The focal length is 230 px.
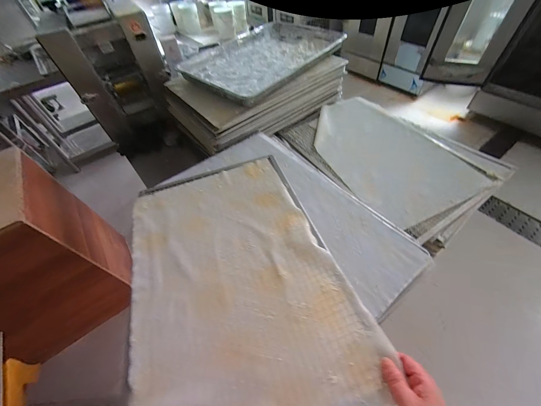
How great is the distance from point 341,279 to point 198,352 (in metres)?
0.269

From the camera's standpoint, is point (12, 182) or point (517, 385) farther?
point (517, 385)

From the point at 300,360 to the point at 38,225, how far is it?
985mm

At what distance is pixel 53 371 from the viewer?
4.023 feet

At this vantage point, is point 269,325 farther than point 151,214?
No

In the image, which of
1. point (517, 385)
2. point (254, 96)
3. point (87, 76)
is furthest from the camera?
point (517, 385)

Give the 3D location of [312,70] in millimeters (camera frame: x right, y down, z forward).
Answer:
(156, -491, 871)

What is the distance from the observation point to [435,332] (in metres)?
1.146

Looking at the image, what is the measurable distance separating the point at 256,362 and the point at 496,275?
1.646 metres

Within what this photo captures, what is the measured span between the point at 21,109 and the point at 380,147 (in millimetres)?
2678

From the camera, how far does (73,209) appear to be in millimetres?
1147

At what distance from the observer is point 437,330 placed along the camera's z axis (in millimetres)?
1145

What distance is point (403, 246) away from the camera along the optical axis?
1.631 feet

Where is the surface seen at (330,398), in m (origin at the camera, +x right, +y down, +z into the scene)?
(0.081, 0.265, 0.317)

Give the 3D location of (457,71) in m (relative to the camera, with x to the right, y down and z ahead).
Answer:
(1.525, -1.076, 1.913)

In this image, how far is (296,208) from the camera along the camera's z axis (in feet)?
1.804

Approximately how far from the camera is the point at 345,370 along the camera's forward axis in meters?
0.337

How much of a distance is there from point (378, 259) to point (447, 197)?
345 millimetres

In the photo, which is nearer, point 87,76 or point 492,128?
point 87,76

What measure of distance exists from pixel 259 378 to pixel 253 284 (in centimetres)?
14.4

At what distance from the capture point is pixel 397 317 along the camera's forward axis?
1.213 metres

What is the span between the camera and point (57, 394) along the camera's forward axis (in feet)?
4.061

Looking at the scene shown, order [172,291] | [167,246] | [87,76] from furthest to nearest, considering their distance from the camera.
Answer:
[87,76]
[167,246]
[172,291]
